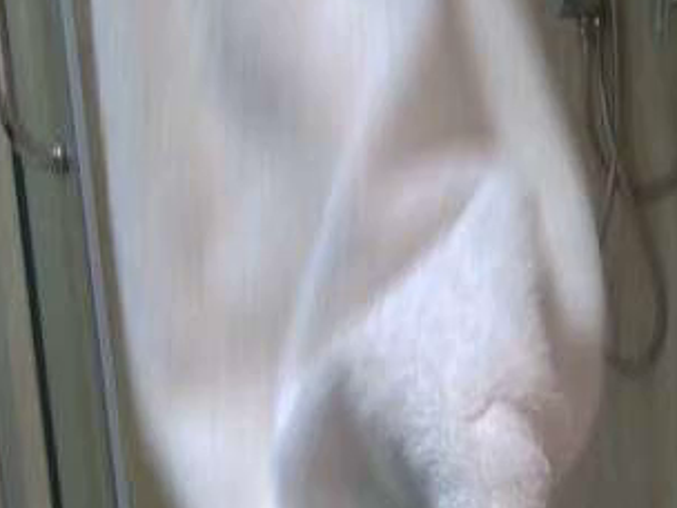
What's the camera's distance to the point at column 669, row 70? Answer: Roughly 103.9 cm
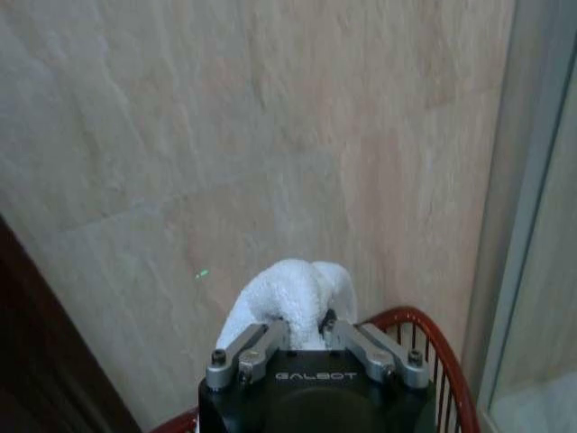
What's the camera's distance to the point at column 99, row 152? Answer: Roughly 28.8 cm
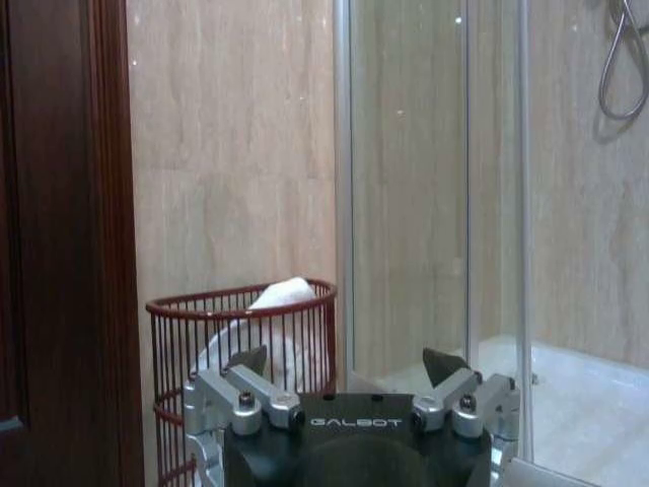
What's the camera's distance to the point at column 268, row 74? Answer: Roughly 80.5 cm
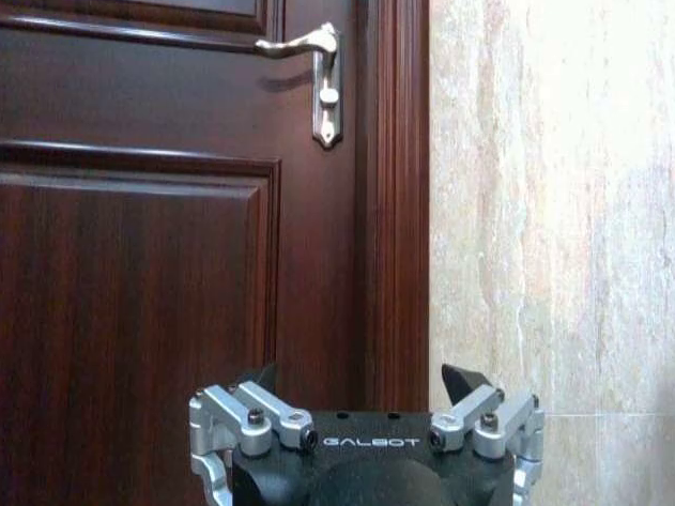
What's the camera's distance to the point at column 458, row 334? Answer: Roughly 43.5 cm
